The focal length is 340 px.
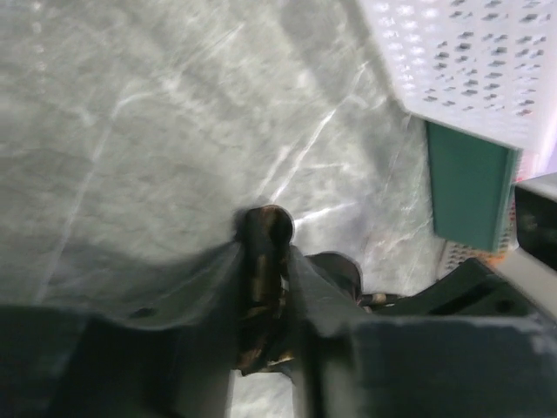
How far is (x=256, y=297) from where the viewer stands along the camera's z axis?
0.471 feet

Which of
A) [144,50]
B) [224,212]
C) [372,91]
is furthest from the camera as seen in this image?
[372,91]

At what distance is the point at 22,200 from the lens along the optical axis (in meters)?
0.084

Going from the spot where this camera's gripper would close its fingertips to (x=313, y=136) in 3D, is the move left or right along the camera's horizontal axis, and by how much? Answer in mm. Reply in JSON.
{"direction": "right", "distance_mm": 26}

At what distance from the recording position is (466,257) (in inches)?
22.23

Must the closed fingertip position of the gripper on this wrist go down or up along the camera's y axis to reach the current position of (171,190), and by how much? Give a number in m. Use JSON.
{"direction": "up", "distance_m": 0.025}

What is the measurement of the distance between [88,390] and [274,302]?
113mm

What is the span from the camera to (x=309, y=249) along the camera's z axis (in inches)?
8.16

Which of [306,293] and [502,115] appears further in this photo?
[502,115]

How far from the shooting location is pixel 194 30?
11.4cm

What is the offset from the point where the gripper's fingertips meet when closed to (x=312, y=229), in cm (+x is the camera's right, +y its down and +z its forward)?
(2.7, -0.7, 5.6)

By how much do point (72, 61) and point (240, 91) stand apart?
6.3cm

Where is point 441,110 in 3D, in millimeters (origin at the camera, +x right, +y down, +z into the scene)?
(114, -70, 234)

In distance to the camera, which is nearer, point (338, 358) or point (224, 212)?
point (338, 358)

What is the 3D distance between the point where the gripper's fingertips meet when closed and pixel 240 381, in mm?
75

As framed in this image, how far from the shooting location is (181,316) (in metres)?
0.072

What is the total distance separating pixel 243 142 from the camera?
5.64 inches

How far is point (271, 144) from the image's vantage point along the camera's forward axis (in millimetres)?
159

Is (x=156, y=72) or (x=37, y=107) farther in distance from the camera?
(x=156, y=72)

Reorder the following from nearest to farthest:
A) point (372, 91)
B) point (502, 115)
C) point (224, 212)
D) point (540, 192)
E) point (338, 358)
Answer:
point (338, 358), point (224, 212), point (540, 192), point (502, 115), point (372, 91)

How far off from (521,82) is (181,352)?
0.596 ft

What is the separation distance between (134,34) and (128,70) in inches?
0.41

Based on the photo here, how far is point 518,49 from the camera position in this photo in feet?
0.458

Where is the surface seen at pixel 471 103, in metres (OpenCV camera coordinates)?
(0.115, -0.064, 0.199)

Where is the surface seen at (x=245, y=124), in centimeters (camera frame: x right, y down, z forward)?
(-1.3, -3.6, 14.2)

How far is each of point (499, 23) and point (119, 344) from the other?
0.169 metres
